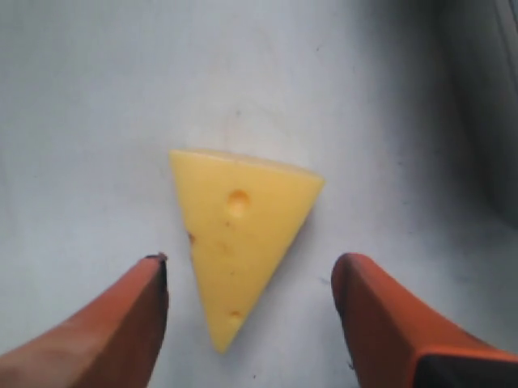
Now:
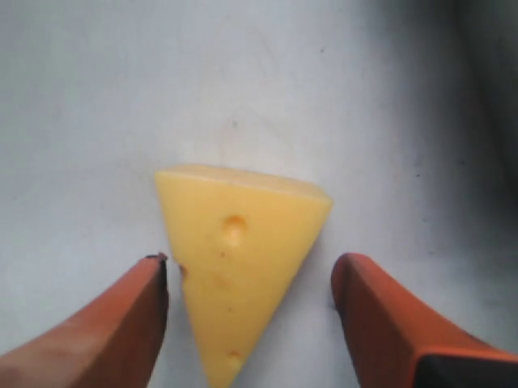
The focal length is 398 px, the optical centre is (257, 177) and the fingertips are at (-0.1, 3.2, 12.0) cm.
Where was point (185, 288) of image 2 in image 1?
[194, 253]
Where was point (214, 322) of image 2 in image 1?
[220, 283]
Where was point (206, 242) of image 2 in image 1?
[213, 213]
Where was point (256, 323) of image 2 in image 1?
[257, 283]
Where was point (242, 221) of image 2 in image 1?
[245, 196]
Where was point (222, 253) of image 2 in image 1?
[227, 223]
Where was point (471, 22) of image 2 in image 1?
[448, 25]
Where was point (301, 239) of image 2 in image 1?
[297, 210]
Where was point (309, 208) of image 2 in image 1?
[304, 185]
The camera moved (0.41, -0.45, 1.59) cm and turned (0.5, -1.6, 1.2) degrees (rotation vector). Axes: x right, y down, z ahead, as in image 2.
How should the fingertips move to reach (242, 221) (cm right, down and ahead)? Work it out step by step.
In image 1: (245, 196)
Lens distortion: small
Without the rotation = (245, 196) rotated by (-0.5, 1.6, -1.2) degrees = (257, 200)
Shift in y = 200 − 221 = -21 px
Pixels from centre = 200 − 177 = 23 px
Depth = (focal length × move down − pixels from centre × move ahead) ÷ shift = (398 × (-0.45) − 23 × 1.59) ÷ (-21) = (-179.1 − 36.57) ÷ (-21) = -215.67 ÷ (-21) = 10.3 cm
Right of the camera = (x − centre x) × depth ÷ focal length = (242 − 257) × 10.3 ÷ 398 = -0.4 cm
Down from the camera = (y − centre y) × depth ÷ focal length = (221 − 177) × 10.3 ÷ 398 = 1.1 cm
Offset = (right, down, depth) − fingertips = (-0.4, 1.1, 10.3) − (-0.1, 3.2, 12.0) = (-0.3, -2.1, -1.7) cm
Is that point where the fingertips would close? no
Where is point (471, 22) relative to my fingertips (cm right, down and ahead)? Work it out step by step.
In image 1: (448, 25)
Lens distortion: small
Without the rotation = (448, 25) rotated by (-0.5, 1.6, -1.2) degrees = (458, 23)
Shift in x = 458 − 471 = -13 px
Pixels from centre = 458 − 257 = 201 px
Depth = (focal length × move right − pixels from centre × move ahead) ÷ shift = (398 × 0.41 − 201 × 1.59) ÷ (-13) = (163.18 − 319.59) ÷ (-13) = -156.41 ÷ (-13) = 12.0 cm
Right of the camera = (x − centre x) × depth ÷ focal length = (471 − 257) × 12.0 ÷ 398 = 6.5 cm
Down from the camera = (y − centre y) × depth ÷ focal length = (22 − 177) × 12.0 ÷ 398 = -4.7 cm
Offset = (right, down, depth) − fingertips = (6.5, -4.7, 12.0) − (-0.1, 3.2, 12.0) = (6.6, -7.9, 0.0) cm
Is that point where the fingertips would close? no
